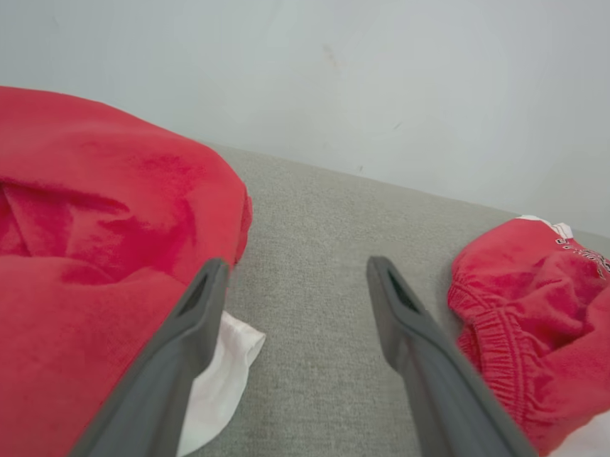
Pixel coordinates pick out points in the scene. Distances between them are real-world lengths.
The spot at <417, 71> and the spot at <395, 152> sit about 147 mm from each other.
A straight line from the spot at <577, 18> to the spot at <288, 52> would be 465 mm long.
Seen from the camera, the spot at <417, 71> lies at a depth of 568 mm.
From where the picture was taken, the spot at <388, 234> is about 281 mm away.
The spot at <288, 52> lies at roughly 518 mm from the camera.
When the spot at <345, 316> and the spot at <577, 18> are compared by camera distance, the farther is the spot at <577, 18>.
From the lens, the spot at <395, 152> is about 659 mm away.
